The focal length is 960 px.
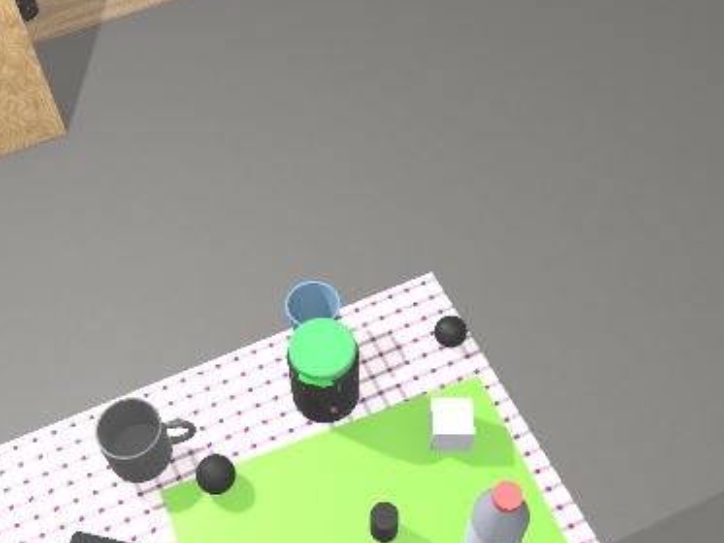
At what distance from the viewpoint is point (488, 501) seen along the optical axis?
3.229ft

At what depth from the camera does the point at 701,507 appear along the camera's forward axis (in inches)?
70.69

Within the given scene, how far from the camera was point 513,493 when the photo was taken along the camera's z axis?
960 millimetres

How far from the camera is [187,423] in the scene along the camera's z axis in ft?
3.746

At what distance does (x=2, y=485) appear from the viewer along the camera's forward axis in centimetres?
116.0

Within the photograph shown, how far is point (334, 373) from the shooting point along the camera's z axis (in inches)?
43.53

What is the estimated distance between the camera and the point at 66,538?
1.123 m

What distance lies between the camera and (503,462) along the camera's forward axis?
3.868ft
